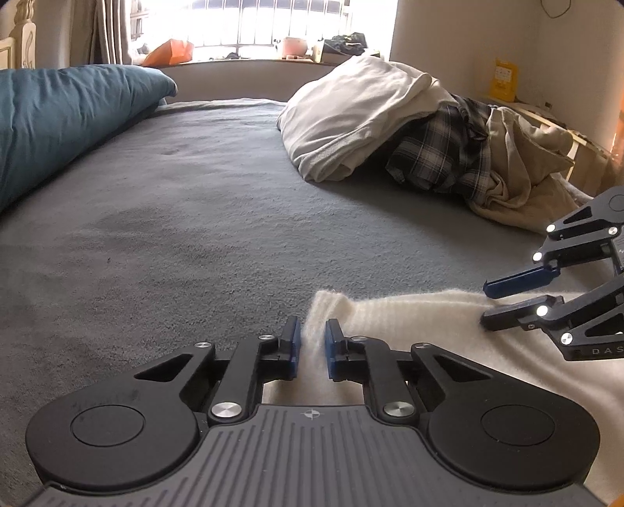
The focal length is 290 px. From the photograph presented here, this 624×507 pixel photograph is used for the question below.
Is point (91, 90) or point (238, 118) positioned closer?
point (91, 90)

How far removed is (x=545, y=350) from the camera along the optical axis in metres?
0.151

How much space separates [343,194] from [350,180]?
46 millimetres

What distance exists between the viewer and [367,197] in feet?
1.090

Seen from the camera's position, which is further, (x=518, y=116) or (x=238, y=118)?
(x=238, y=118)

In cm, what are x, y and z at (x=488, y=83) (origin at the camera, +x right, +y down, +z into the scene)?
(119.1, -116.9, 144.2)

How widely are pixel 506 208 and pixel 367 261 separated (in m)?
0.243

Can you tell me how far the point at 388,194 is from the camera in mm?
345

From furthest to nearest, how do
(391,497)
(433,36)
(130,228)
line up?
(433,36), (130,228), (391,497)

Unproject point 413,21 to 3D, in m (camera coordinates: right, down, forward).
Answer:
(0.588, -1.374, 1.212)

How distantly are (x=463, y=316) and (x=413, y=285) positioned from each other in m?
0.057

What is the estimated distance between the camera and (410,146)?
12.88 inches

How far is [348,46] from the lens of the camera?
1.453 meters

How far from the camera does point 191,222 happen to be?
267 millimetres

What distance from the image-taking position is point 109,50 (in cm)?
84.2

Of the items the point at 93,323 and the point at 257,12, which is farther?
the point at 257,12

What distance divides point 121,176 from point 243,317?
1.050ft

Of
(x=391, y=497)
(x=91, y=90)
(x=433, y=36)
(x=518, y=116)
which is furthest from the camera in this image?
(x=433, y=36)

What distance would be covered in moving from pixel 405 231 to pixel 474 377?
0.226 metres

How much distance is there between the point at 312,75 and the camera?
136.4cm

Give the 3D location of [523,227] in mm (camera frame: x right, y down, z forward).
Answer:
(291, -40, 323)

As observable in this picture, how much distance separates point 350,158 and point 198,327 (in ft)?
0.864

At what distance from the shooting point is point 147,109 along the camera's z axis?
61.5 cm
